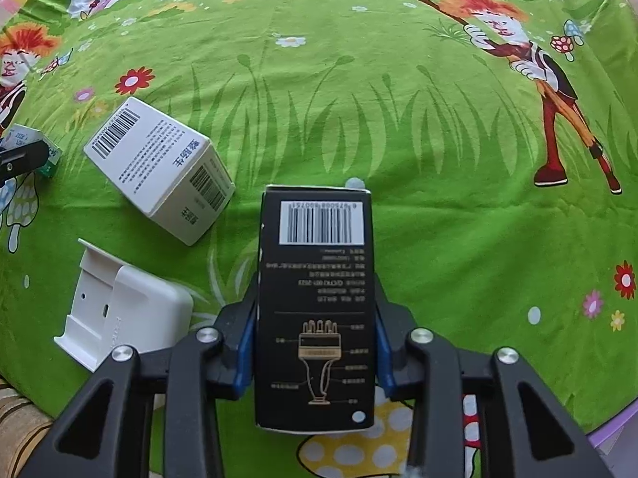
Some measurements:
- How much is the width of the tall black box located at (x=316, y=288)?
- 3.6 centimetres wide.
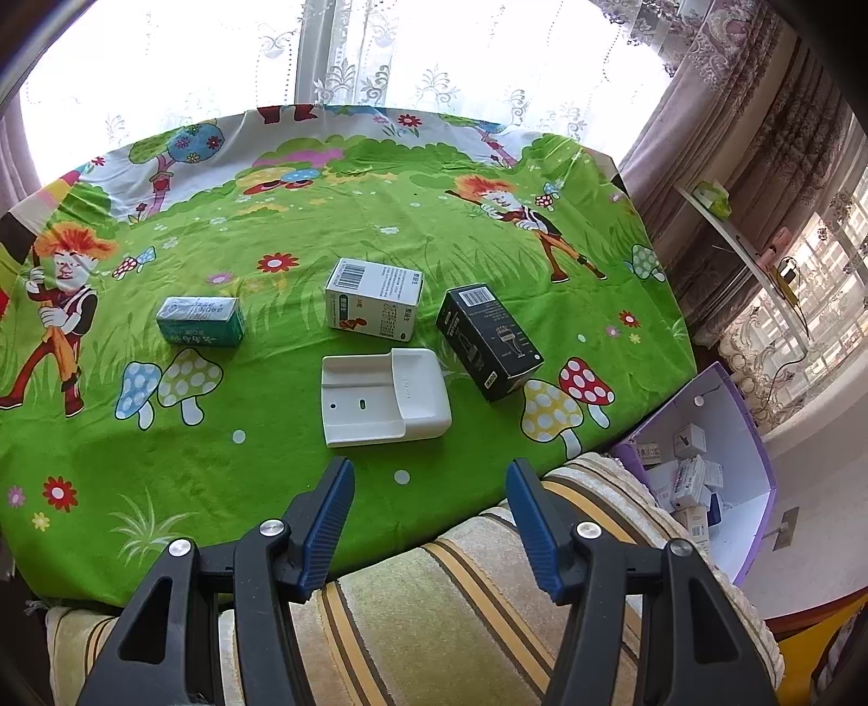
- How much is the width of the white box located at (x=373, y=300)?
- 6.6 centimetres wide.
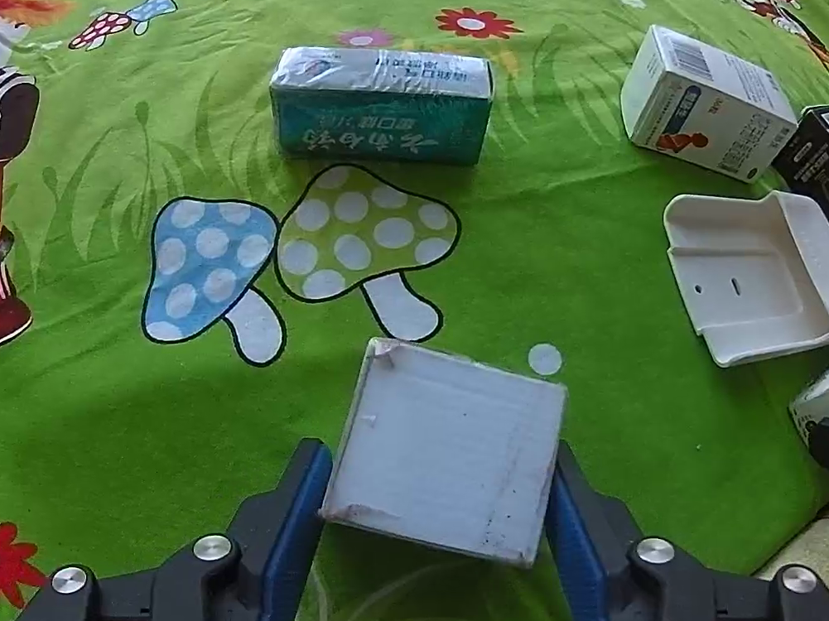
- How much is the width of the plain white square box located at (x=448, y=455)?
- 4.5 centimetres wide.
